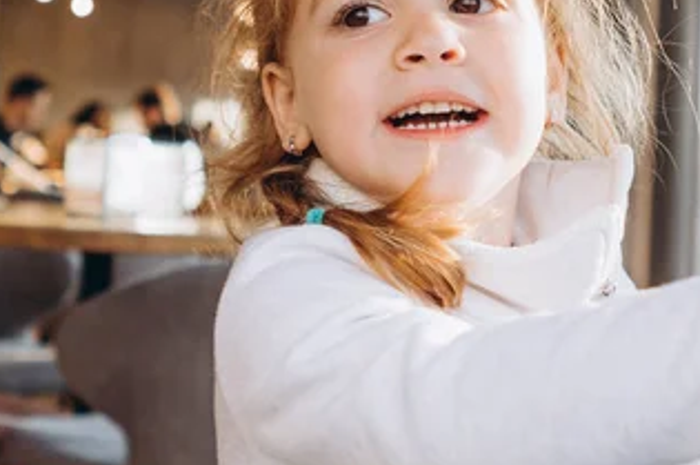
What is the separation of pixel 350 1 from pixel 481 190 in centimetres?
17

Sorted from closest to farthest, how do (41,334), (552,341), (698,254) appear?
(552,341) → (698,254) → (41,334)

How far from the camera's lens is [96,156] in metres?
2.82

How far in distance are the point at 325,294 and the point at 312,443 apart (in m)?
0.10

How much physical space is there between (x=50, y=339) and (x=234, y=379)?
287 centimetres

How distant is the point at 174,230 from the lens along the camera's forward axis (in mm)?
2334

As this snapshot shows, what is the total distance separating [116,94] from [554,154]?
41.6 feet

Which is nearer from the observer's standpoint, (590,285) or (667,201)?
(590,285)

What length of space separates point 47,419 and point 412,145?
154 centimetres

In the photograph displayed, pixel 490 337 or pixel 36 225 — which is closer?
pixel 490 337

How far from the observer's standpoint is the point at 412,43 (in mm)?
835

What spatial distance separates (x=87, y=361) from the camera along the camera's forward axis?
6.22 feet

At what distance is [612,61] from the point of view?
3.69 ft

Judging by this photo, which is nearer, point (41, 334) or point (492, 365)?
point (492, 365)

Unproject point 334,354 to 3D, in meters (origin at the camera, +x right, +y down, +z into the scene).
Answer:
(-0.01, 0.06, 0.64)

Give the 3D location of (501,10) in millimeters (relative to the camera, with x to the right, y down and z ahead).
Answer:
(113, -167, 899)

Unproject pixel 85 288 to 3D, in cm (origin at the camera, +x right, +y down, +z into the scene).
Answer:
(-66, 14, 310)

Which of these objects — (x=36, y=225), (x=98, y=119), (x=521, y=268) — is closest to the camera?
(x=521, y=268)

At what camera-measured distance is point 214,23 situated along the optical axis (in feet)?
4.04

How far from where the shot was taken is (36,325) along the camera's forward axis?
3.68m

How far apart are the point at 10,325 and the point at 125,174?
3.08 feet

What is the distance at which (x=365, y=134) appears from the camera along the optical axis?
856 mm

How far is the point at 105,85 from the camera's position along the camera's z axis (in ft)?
44.0
